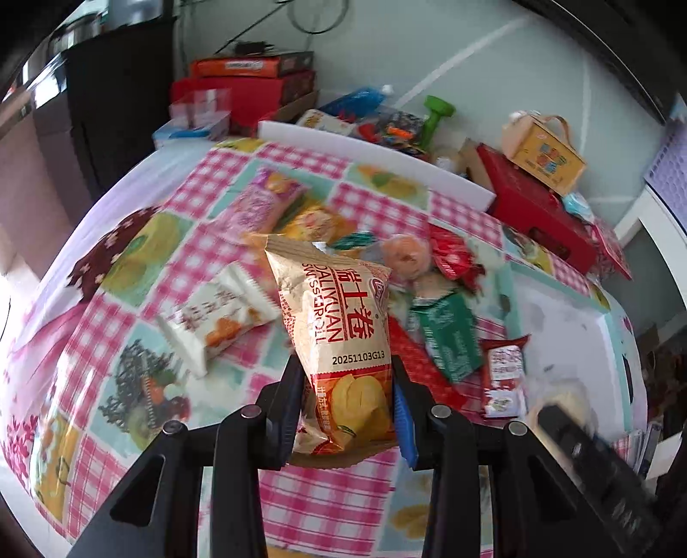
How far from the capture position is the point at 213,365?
183mm

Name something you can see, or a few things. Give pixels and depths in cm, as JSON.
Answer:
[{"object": "tan Swiss roll packet", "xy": [339, 326], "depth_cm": 9.4}]

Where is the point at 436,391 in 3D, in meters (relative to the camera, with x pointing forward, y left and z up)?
(0.199, -0.078, -0.080)

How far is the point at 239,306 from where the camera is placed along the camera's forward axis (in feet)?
0.641

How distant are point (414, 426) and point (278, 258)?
0.080 m

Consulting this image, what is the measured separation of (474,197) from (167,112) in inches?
27.67

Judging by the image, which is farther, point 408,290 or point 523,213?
point 523,213

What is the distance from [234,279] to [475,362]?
21.8 centimetres

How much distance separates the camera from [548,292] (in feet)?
0.989

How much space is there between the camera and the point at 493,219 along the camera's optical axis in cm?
36.0

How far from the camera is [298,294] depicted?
0.330ft

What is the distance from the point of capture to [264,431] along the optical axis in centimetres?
7.1

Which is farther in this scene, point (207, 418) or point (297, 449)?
point (207, 418)

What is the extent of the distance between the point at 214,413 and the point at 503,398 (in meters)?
0.233

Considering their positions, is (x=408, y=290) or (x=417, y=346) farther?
(x=408, y=290)

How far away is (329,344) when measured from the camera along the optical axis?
0.303ft

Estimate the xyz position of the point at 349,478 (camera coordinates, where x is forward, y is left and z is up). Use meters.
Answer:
(0.158, -0.005, -0.133)

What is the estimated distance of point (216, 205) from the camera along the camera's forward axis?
263 millimetres
